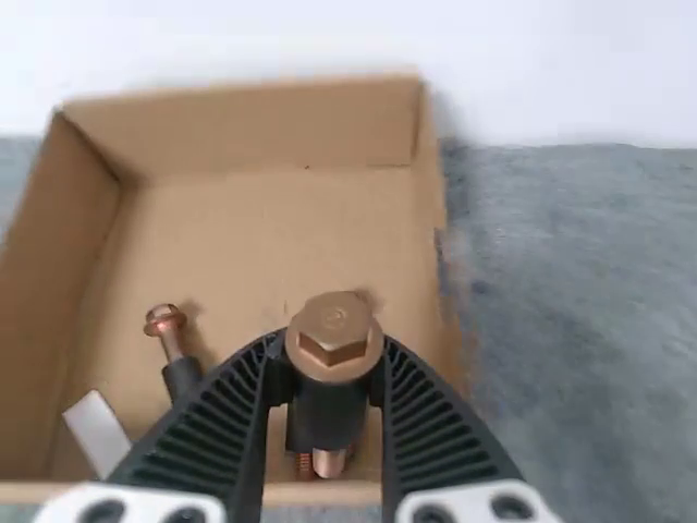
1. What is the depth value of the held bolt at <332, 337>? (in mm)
103 mm
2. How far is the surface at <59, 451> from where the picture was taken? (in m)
0.237 m
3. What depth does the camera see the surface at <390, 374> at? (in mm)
110 mm
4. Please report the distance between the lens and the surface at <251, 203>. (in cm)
31.1 cm
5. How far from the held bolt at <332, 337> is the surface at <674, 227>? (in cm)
26.4 cm
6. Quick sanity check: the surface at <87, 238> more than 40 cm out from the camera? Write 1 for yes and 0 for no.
0
